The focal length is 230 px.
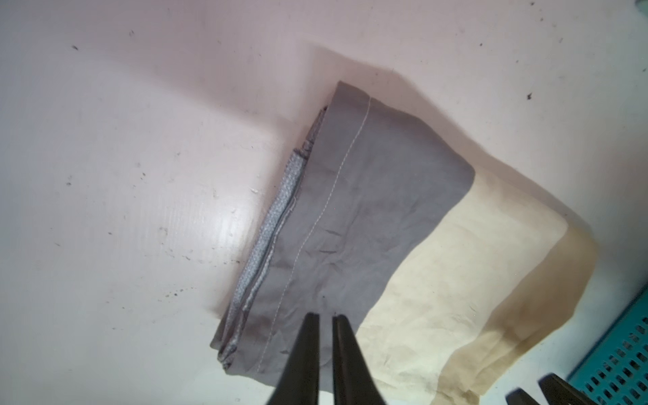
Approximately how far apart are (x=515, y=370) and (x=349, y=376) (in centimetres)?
32.7

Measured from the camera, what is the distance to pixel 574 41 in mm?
149

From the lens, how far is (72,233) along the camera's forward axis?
157 millimetres

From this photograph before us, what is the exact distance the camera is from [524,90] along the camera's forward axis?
15.6cm

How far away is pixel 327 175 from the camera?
137 mm

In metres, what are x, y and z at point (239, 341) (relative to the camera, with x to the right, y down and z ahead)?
(-0.063, 0.097, 0.170)

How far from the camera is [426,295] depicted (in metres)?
0.191

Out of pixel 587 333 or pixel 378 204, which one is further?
pixel 587 333

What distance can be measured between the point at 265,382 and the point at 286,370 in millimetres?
158

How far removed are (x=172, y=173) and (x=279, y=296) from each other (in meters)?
0.107

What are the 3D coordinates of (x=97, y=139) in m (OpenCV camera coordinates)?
(-0.139, -0.036, 0.139)

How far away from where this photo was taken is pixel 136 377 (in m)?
0.208

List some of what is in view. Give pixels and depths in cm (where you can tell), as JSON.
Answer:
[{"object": "pillowcase", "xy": [369, 229], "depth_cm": 15.5}, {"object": "basket", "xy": [624, 359]}]

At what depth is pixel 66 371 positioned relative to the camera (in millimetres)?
198

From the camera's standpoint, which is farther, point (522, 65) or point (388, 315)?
point (388, 315)

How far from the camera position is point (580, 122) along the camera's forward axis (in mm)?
168

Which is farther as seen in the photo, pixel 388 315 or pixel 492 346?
pixel 492 346

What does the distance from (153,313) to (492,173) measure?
0.286 meters
